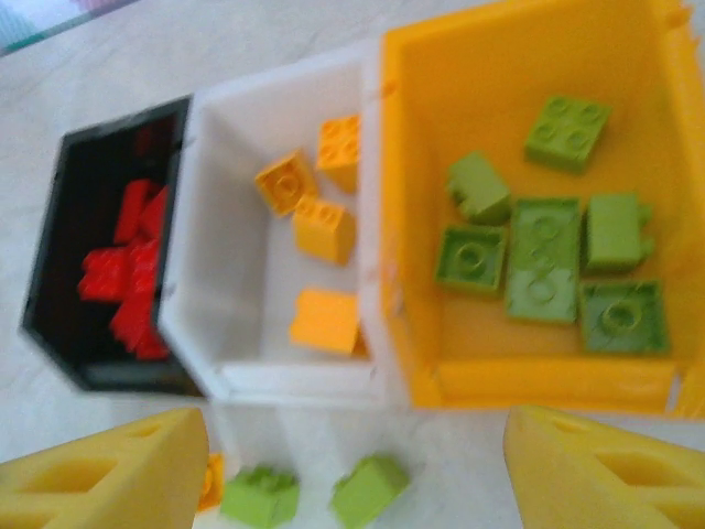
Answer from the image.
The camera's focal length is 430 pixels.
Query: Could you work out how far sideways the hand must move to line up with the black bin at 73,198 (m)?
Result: left 0.194
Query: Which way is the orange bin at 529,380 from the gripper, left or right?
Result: right
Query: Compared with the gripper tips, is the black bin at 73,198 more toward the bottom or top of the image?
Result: top
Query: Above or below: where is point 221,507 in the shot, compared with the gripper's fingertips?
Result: below
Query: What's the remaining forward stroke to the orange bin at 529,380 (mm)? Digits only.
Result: 74
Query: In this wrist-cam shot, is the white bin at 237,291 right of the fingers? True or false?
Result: false
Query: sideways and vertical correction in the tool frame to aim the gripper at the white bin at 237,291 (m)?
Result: left 0.070 and down 0.060
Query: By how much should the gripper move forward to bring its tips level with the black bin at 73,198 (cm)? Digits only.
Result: 22.1
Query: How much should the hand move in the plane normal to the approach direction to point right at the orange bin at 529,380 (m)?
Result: right 0.075 and down 0.051
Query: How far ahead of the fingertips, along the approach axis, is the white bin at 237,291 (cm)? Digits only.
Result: 16.5
